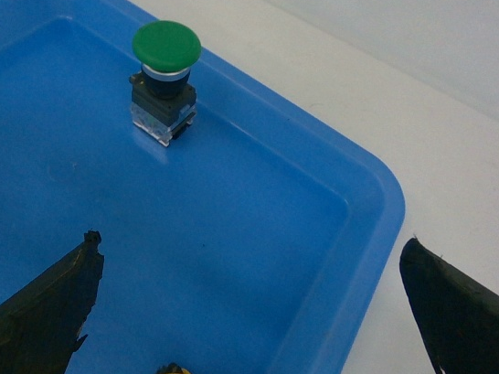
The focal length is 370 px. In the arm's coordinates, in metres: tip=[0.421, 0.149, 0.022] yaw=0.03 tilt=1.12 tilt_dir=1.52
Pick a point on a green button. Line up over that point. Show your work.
Green button: pixel (166, 44)
Where the gripper would land: (201, 336)
Offset right in the picture: about -0.033 m
Offset up in the picture: about 0.132 m
Picture right, in the arm's axes = (cos(yaw), sin(yaw)) = (cos(0.03), sin(0.03)) = (1.000, 0.030)
Picture up, in the arm's axes = (-sin(yaw), cos(yaw)) = (-0.030, 1.000)
Move = offset right * picture right + offset up * picture up = -0.033 * (1.000, 0.030) + 0.132 * (-0.030, 1.000) = (-0.037, 0.131) m
Goal = tip + move = (0.421, 0.149) + (-0.037, 0.131) = (0.384, 0.280) m
Distance to move = sqrt((-0.037)^2 + 0.131^2) = 0.136 m
Lined up before moving (within 0.02 m)? 0.136 >= 0.02, so no
